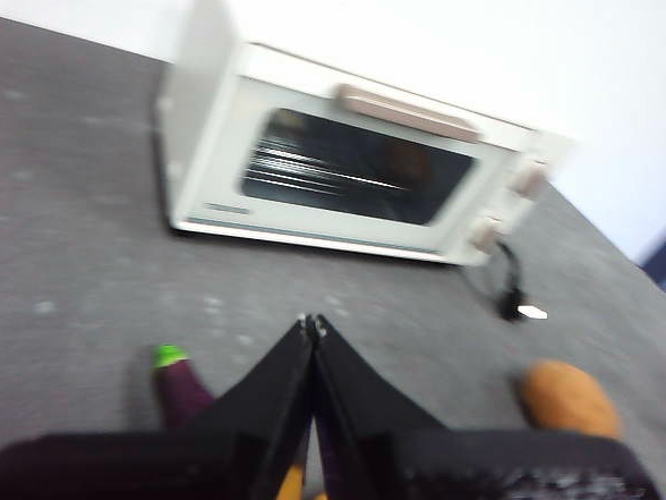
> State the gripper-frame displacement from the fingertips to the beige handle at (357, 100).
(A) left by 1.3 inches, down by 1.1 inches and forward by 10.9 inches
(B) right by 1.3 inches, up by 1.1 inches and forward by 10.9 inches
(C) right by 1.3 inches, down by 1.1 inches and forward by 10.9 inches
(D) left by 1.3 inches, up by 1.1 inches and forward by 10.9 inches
B
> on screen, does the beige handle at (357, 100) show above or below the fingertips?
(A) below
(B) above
B
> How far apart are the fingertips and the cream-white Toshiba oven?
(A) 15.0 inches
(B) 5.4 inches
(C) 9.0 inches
A
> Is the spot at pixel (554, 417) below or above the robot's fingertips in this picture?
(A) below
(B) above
A
